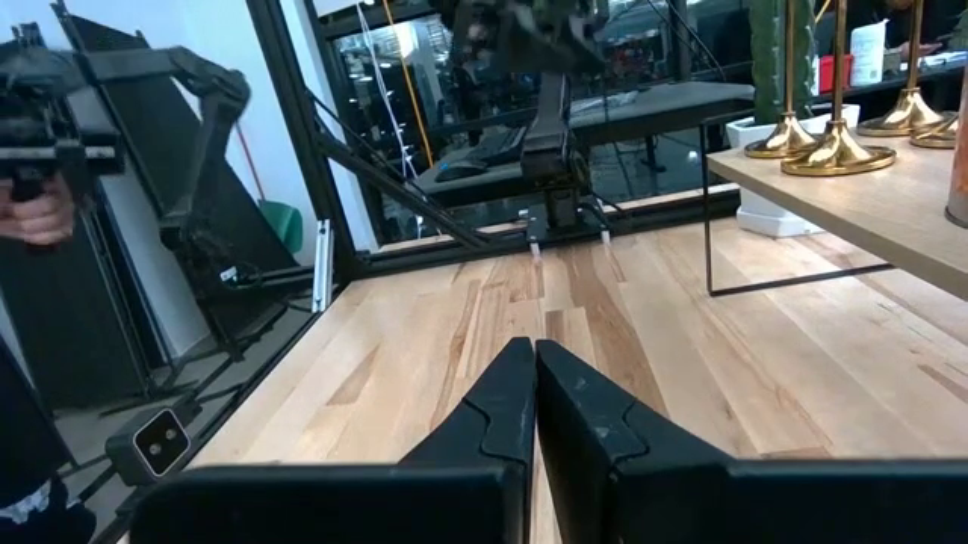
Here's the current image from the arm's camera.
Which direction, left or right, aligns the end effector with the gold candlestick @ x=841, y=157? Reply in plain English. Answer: The gold candlestick @ x=841, y=157 lies to the gripper's right.
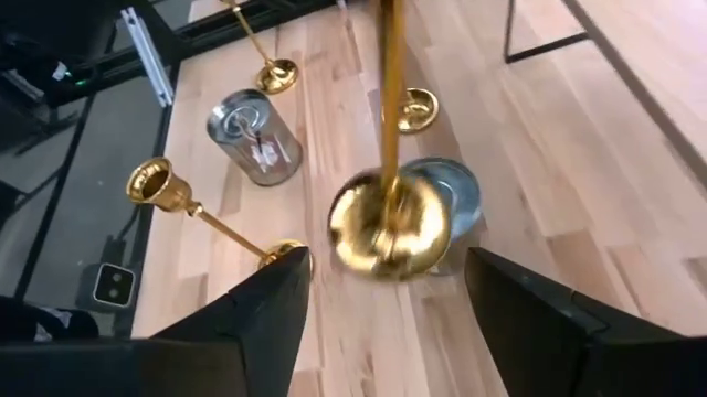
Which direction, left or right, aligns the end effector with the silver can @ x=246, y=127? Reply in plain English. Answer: The silver can @ x=246, y=127 lies to the gripper's left.
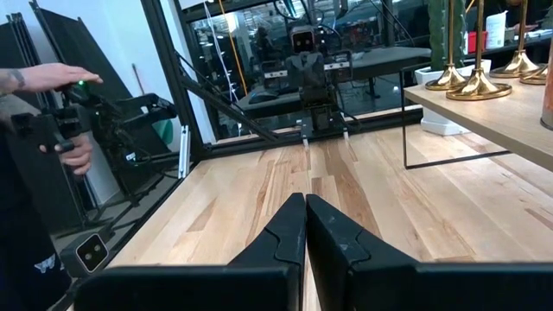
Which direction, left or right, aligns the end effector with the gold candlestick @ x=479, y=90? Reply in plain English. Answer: The gold candlestick @ x=479, y=90 lies to the gripper's right.
